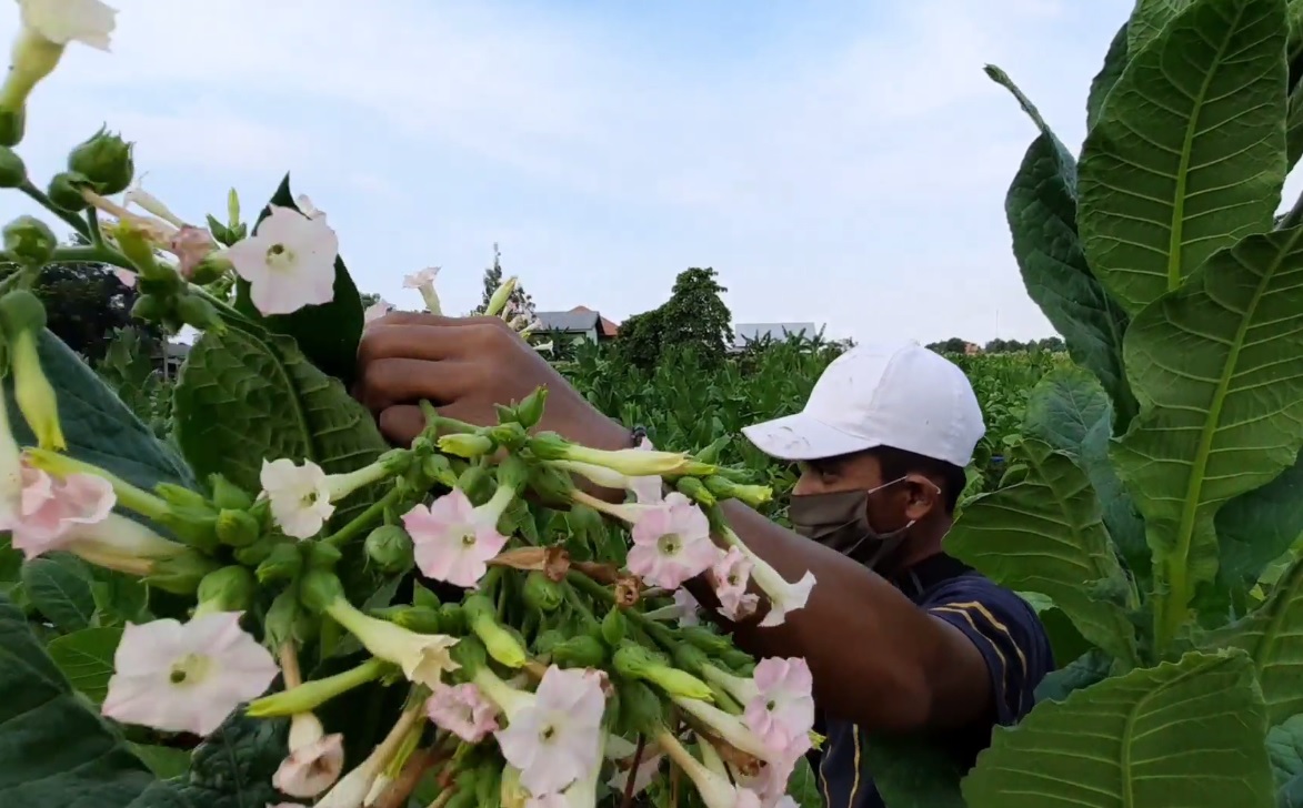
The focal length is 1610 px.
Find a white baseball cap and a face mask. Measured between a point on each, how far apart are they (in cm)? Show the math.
White baseball cap: pixel (881, 407), depth ≈ 175.9 cm
Face mask: pixel (845, 525), depth ≈ 165.9 cm
Offset across the image ≈ 13.1 cm
Depth offset = 175.9 - 165.9 = 10.0 cm
Total distance = sqrt(offset across the image^2 + depth offset^2) = sqrt(13.1^2 + 10.0^2) = 16.5 cm
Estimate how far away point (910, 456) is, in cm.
174.9
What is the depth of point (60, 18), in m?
0.68
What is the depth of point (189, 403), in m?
0.76
